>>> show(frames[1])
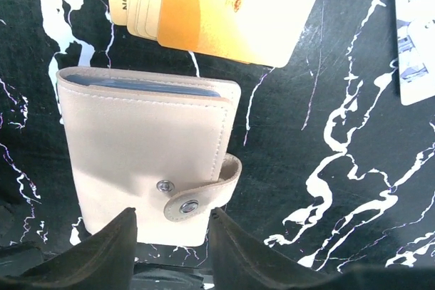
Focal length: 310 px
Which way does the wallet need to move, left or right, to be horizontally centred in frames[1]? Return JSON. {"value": "right"}
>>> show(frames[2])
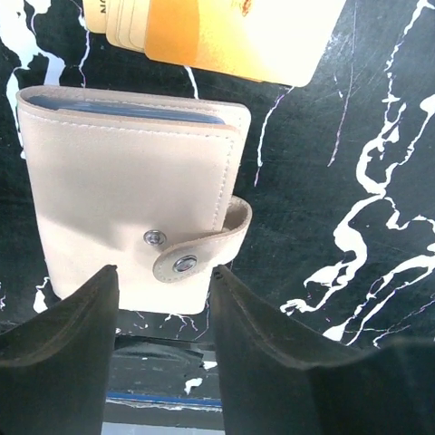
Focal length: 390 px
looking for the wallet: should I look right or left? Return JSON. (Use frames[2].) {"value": "left"}
